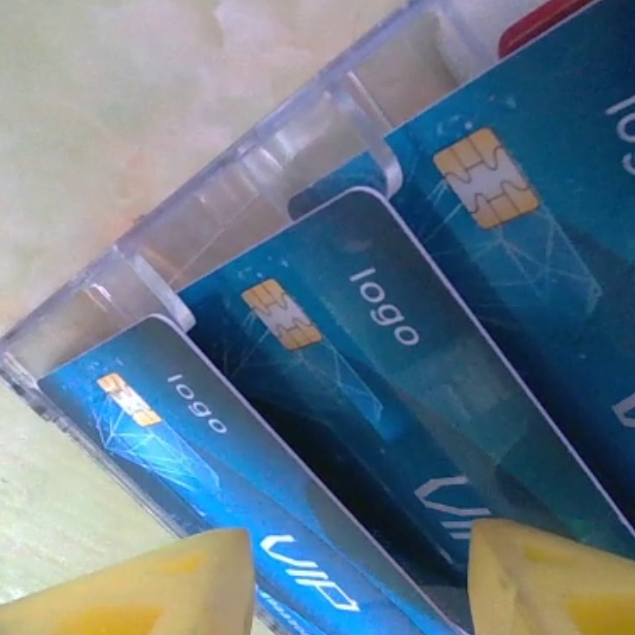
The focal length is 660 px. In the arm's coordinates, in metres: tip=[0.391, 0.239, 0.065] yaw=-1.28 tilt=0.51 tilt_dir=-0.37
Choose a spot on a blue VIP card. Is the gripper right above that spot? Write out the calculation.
Blue VIP card: at (334, 324)
Going straight down, the gripper lands at: (326, 512)
Gap right in the picture ≈ -0.004 m
Gap up in the picture ≈ 0.032 m
Picture right, in the arm's axes = (cos(yaw), sin(yaw)) = (cos(-1.28), sin(-1.28)) = (0.287, -0.958)
Picture up, in the arm's axes = (-sin(yaw), cos(yaw)) = (0.958, 0.287)
Move = gap right × picture right + gap up × picture up = -0.004 × (0.287, -0.958) + 0.032 × (0.958, 0.287) = (0.030, 0.013) m
Target = tip + move = (0.391, 0.239) + (0.030, 0.013) = (0.421, 0.252) m
Length of the move = √(0.030² + 0.013²) = 0.033 m
Lined up (within 0.02 m)? 0.033 ≥ 0.02, so no
